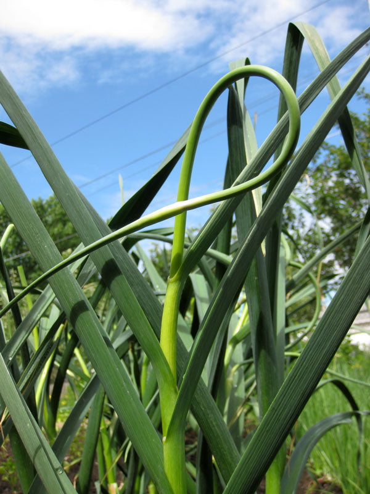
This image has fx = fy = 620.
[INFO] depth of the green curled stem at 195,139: 0.479 metres
